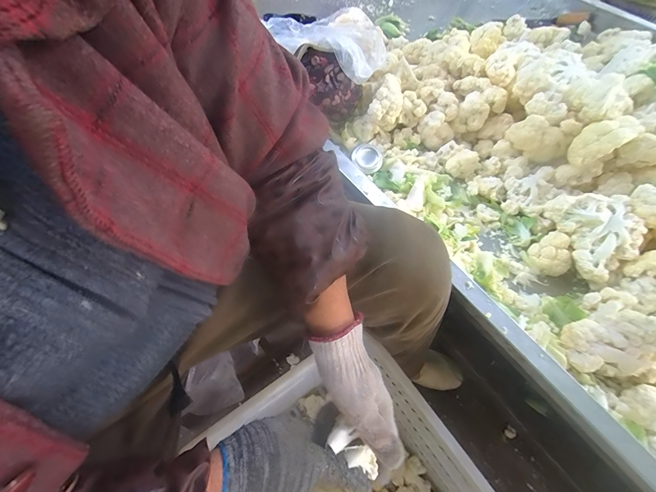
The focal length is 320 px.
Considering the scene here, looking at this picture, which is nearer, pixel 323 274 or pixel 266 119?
pixel 266 119

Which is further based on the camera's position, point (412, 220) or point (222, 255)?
point (412, 220)

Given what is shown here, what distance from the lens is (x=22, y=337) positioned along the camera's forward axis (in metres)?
0.13

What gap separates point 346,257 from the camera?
33.0cm

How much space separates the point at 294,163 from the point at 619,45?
854 millimetres

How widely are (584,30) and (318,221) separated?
107.7 cm

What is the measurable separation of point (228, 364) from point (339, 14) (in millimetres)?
681

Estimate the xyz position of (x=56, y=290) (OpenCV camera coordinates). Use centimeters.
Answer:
(-11.5, 1.9, 13.4)

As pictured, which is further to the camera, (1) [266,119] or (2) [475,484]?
(2) [475,484]

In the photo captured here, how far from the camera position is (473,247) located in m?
0.56

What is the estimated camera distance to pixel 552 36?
2.719 feet

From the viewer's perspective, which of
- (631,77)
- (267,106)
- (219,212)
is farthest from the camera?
(631,77)

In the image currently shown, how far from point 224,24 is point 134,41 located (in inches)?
2.78

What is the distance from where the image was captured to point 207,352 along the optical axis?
357 mm

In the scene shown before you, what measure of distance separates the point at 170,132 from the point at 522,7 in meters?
1.29

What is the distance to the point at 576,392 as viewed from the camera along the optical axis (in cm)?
38.9

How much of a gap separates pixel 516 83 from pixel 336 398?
0.67 metres

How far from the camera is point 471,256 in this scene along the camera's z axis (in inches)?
21.24

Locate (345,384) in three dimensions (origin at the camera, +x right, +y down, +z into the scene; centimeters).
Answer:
(1.8, 14.3, 32.8)

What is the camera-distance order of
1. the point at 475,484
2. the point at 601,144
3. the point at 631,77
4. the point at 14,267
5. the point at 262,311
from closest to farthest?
the point at 14,267, the point at 262,311, the point at 475,484, the point at 601,144, the point at 631,77

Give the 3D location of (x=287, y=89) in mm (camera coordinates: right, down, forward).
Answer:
(-36, -138, 279)

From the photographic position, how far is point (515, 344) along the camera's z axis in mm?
422

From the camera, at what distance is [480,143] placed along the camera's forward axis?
71.4 centimetres
